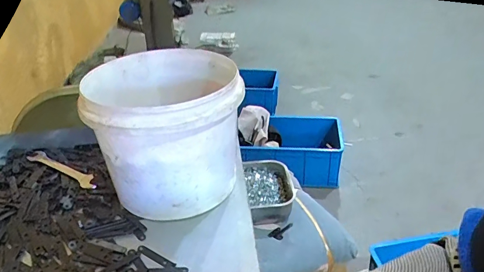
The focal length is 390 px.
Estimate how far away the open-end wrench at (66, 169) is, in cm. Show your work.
Opposite edges: (29, 155), (96, 186)
Real size parallel to the image plane ≈ 10.6 cm
Size in pixels = sqrt((96 - 29)^2 + (186 - 155)^2) = 74 px
Depth = focal length * real size / size in pixels = 390 * 10.6 / 74 = 55.9 cm
